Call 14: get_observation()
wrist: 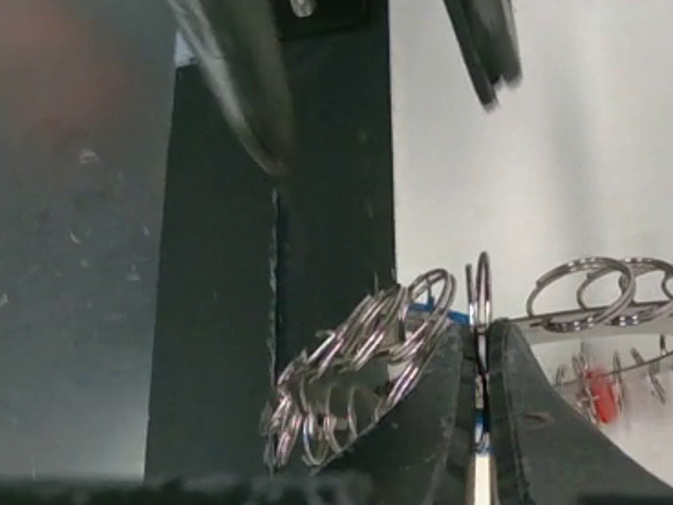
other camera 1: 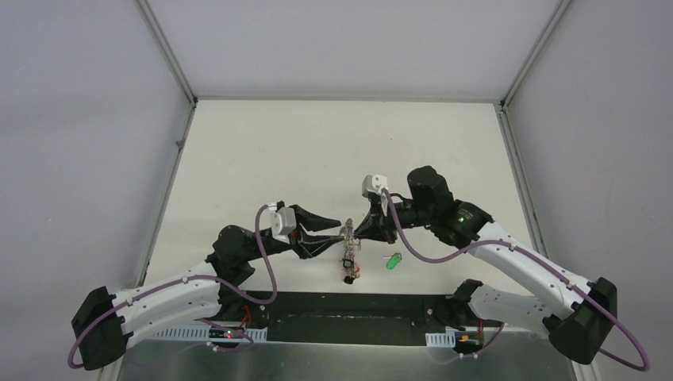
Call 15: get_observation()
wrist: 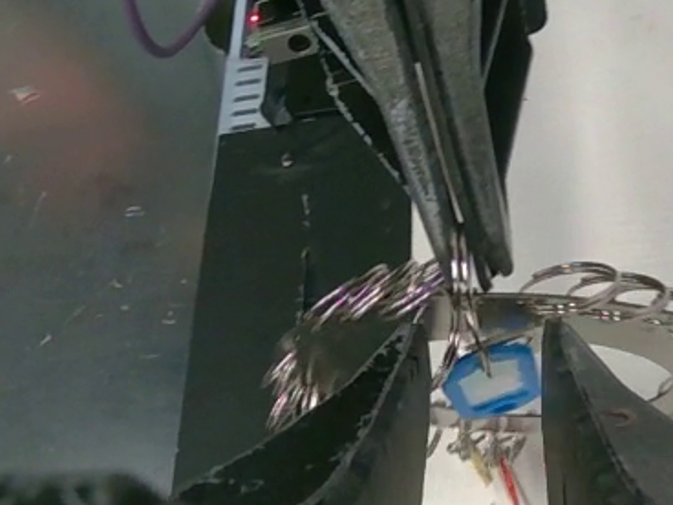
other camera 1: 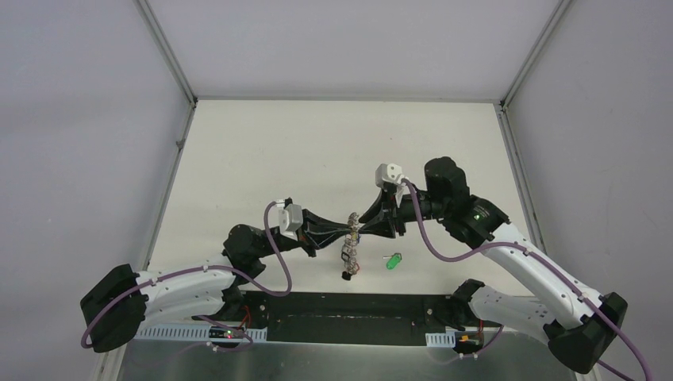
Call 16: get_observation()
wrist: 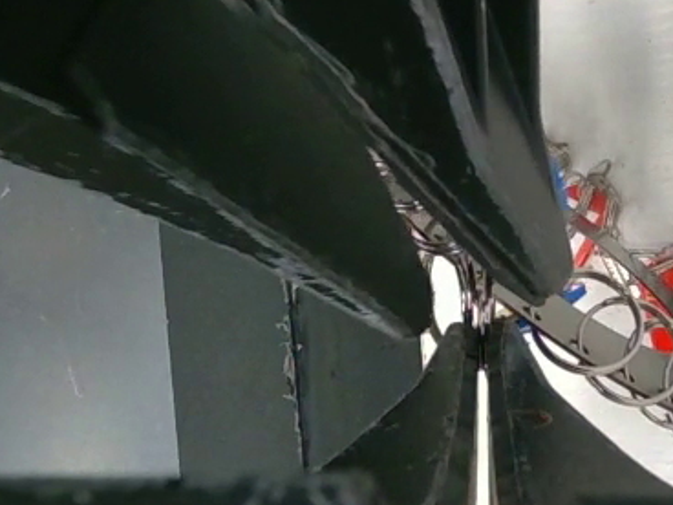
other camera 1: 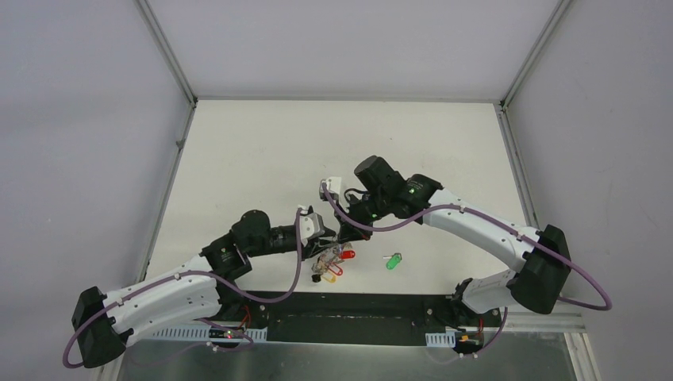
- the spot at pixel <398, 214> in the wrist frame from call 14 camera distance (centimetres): 38.9
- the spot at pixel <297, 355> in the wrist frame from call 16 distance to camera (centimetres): 36.2
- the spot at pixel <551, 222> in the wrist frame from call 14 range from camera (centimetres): 35.7
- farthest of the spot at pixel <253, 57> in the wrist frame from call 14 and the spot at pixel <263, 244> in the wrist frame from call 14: spot at pixel <263, 244> in the wrist frame from call 14
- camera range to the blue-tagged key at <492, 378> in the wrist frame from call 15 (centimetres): 16.9
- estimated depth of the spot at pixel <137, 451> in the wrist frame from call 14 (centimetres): 40.7
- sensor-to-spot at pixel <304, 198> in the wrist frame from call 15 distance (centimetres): 47.8
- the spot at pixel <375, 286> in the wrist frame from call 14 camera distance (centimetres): 38.3
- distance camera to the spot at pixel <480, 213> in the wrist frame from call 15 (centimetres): 16.0
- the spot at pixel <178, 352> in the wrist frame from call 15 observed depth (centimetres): 46.7
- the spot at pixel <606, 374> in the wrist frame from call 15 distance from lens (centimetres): 10.9
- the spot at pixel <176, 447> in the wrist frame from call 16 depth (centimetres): 39.7
